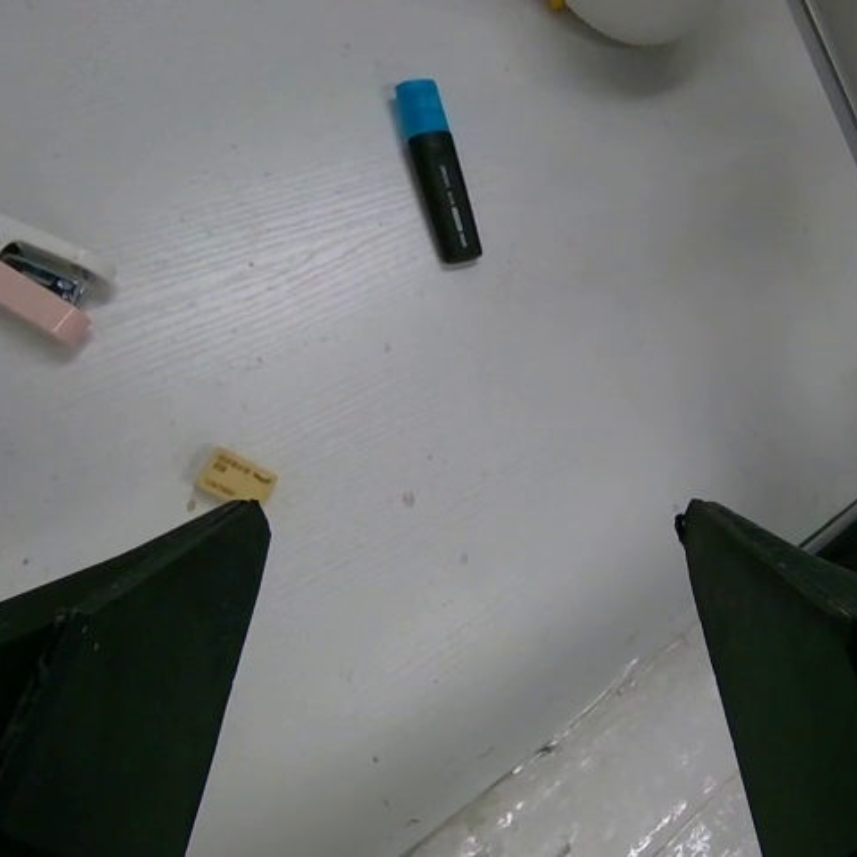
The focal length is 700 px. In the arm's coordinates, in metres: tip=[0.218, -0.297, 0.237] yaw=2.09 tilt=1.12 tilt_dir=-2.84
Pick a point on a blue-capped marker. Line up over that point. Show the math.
Blue-capped marker: at (434, 159)
Where the gripper would land: (306, 544)
Offset right in the picture ~ 0.057 m
Offset up in the picture ~ 0.215 m
Picture right, in the arm's axes = (cos(yaw), sin(yaw)) = (cos(2.09), sin(2.09)) = (-0.496, 0.868)
Picture up, in the arm's axes = (-sin(yaw), cos(yaw)) = (-0.868, -0.496)
Move = offset right * picture right + offset up * picture up = 0.057 * (-0.496, 0.868) + 0.215 * (-0.868, -0.496) = (-0.215, -0.057) m
Target = tip + move = (0.218, -0.297) + (-0.215, -0.057) = (0.003, -0.354) m
Length of the move = sqrt((-0.215)**2 + (-0.057)**2) = 0.222 m
Lined up already (within 0.02 m)? 0.222 >= 0.02, so no
